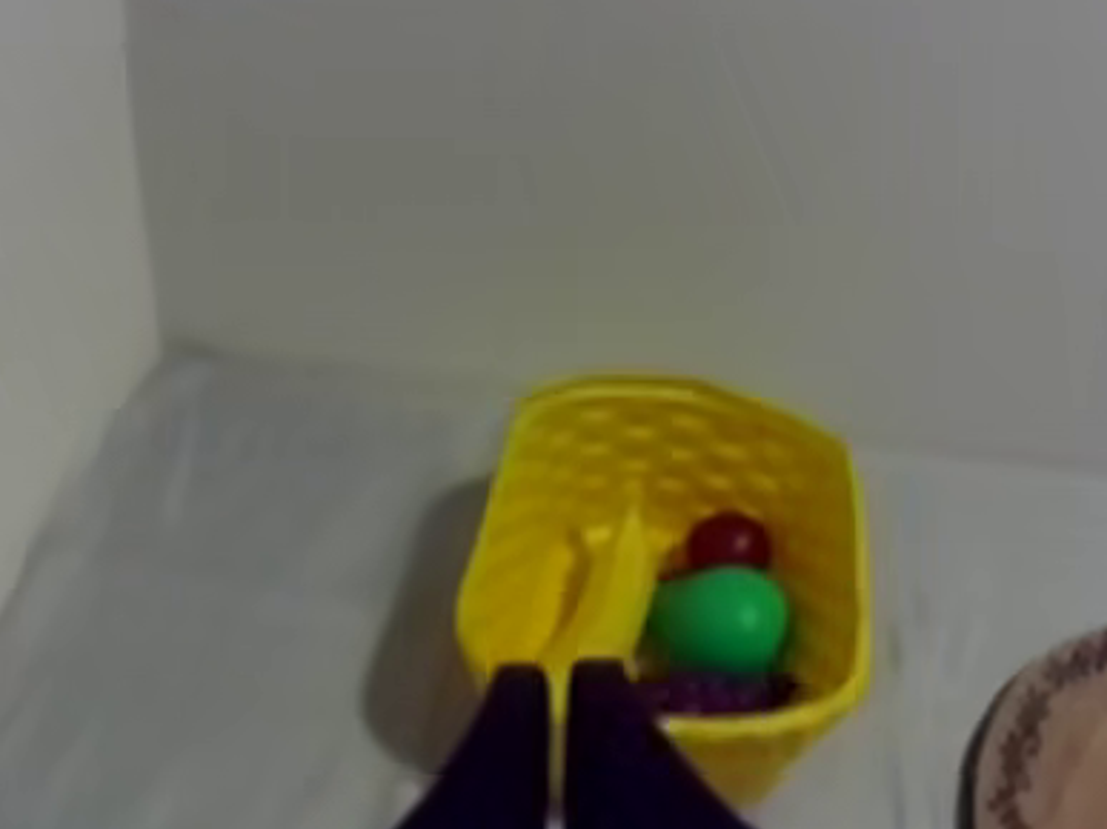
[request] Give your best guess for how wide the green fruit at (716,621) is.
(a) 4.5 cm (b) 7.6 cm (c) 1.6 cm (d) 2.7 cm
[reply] b
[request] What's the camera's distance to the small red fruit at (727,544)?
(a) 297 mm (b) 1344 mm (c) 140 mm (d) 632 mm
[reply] d
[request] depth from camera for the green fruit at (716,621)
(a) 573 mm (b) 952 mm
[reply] a
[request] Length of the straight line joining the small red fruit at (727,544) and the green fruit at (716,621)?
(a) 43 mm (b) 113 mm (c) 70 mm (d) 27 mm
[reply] c
